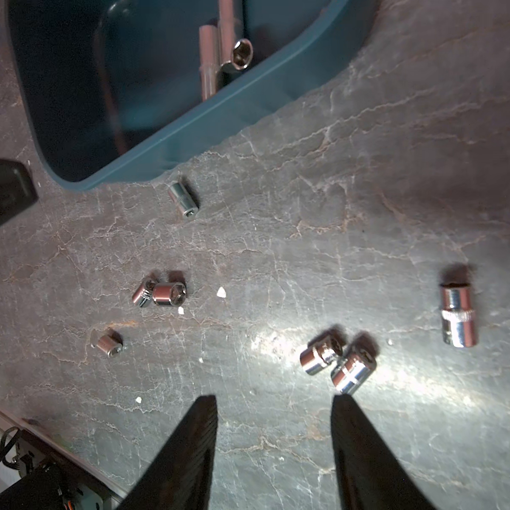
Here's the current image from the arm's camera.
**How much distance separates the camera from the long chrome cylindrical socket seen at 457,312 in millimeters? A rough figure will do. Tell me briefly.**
It's roughly 147 mm from the lens.

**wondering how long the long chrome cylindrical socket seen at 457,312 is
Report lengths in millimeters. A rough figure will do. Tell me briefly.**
Roughly 31 mm at its longest.

